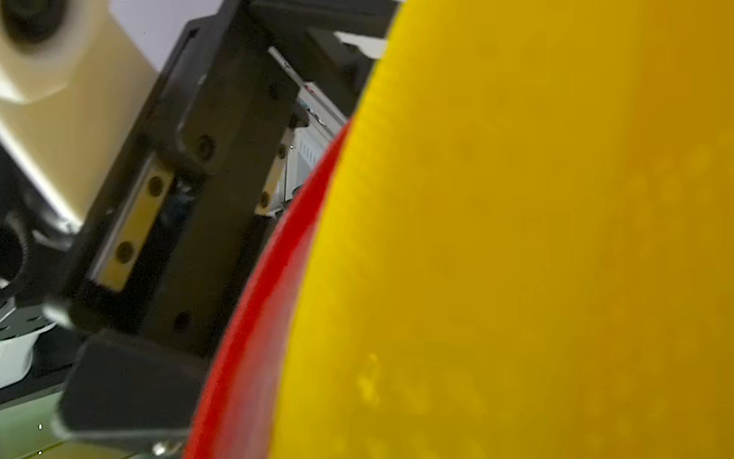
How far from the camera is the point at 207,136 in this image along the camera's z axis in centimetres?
15.4

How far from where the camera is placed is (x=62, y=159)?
0.433 ft

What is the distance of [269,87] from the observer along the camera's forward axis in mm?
180

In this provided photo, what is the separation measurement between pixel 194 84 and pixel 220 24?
22 millimetres

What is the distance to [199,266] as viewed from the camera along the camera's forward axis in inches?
6.44

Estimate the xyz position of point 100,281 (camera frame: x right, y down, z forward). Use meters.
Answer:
(-0.077, 0.013, 0.145)

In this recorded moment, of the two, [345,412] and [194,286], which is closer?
[345,412]

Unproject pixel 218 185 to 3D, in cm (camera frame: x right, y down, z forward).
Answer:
(-4.9, -1.4, 16.4)

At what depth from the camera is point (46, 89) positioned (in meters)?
0.099

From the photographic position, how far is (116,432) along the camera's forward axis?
0.122 meters

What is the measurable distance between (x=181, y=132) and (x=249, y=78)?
0.103 ft

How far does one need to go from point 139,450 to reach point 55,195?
0.066 metres

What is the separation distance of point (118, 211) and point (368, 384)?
0.118 m

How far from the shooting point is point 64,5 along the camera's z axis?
10.0 cm

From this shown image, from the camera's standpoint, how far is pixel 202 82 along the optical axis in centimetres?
14.8

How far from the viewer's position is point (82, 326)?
0.144 m

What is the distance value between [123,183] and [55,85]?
53 mm

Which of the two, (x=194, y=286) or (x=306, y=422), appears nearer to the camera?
(x=306, y=422)

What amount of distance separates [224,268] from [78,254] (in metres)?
0.046

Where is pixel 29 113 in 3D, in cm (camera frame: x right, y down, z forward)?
(-8.2, -2.6, 11.4)
